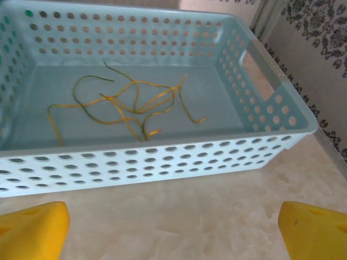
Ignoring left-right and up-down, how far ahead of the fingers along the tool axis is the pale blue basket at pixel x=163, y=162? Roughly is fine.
3 in
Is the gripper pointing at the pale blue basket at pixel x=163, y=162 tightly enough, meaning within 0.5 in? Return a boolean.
false
